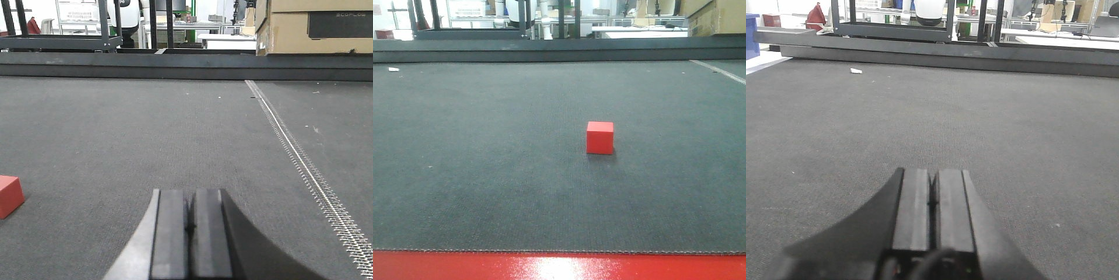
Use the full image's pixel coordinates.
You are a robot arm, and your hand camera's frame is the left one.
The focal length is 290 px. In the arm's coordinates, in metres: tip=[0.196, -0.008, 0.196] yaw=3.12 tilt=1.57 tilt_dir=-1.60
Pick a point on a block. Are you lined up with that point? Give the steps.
Block: pixel (10, 195)
Going straight down, the gripper lands at: (186, 201)
Error right in the picture ≈ -0.201 m
Error up in the picture ≈ 0.179 m
Picture right, in the arm's axes = (cos(yaw), sin(yaw)) = (cos(3.12), sin(3.12)) = (-1.000, 0.022)
Picture up, in the arm's axes = (-sin(yaw), cos(yaw)) = (-0.022, -1.000)
Move = error right · picture right + error up · picture up = -0.201 · (-1.000, 0.022) + 0.179 · (-0.022, -1.000) = (0.197, -0.183) m
Target = tip + move = (0.196, -0.008) + (0.197, -0.183) = (0.393, -0.191) m
Distance to move = √(0.197² + (-0.183)²) = 0.269 m
Lined up (within 0.02 m)? 0.269 ≥ 0.02, so no
